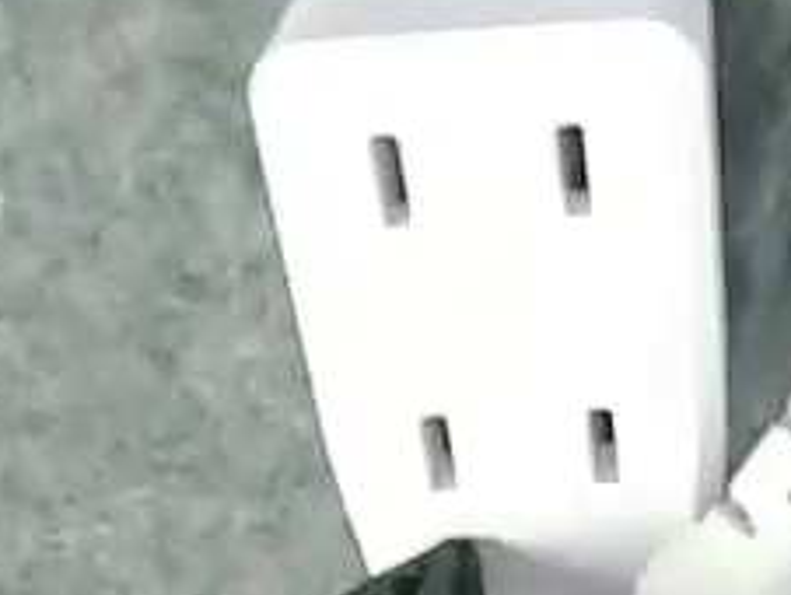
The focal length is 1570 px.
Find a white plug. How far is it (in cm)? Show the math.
Pixel: (488, 124)
Edges: (295, 311), (718, 283)
Span in pixels = sqrt((718 - 295)**2 + (311 - 283)**2) = 424 px
True span ~ 2.8 cm
Depth = focal length * true span / span in pixels = 1570 * 2.8 / 424 = 10.4 cm
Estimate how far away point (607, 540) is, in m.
0.12
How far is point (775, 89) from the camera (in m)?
0.12
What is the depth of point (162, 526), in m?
0.14
